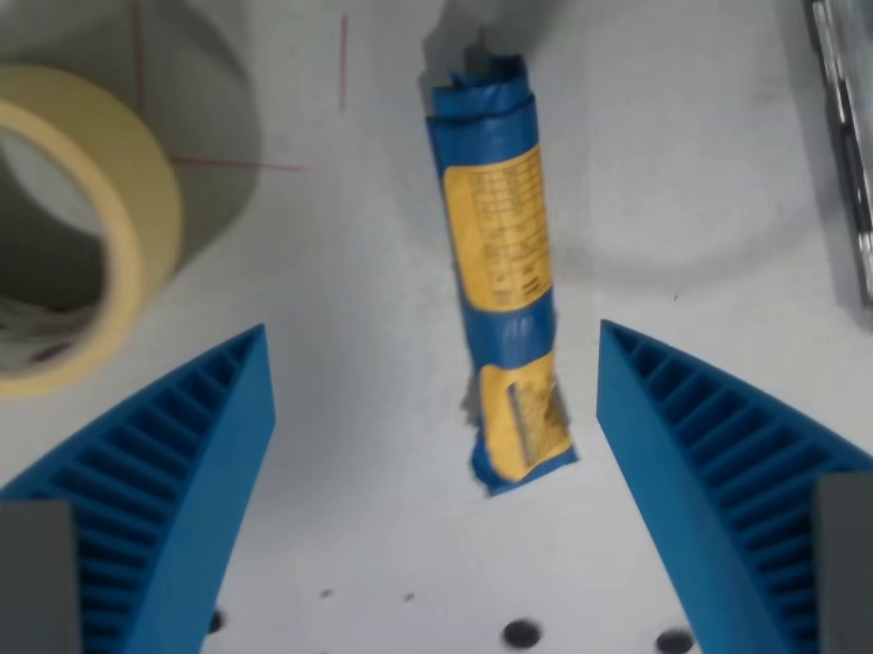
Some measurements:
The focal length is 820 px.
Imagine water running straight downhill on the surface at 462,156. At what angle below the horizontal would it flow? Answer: 37 degrees.
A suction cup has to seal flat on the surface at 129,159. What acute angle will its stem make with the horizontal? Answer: 0 degrees.
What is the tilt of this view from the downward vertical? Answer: 24 degrees.
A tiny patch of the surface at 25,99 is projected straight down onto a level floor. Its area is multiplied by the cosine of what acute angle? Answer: 90 degrees.
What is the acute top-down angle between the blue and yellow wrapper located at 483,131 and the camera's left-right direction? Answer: 80 degrees.
